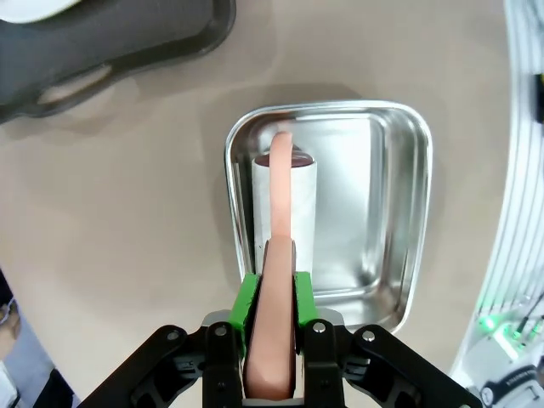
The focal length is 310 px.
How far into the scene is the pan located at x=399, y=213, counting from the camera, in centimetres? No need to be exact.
22 cm
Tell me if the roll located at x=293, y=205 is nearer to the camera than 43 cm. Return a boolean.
true
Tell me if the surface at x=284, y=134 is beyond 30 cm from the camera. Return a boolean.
false
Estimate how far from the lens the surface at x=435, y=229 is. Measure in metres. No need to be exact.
0.25 m
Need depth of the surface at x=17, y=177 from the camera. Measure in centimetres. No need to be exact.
24 cm
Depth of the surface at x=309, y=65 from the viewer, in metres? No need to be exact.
0.21 m
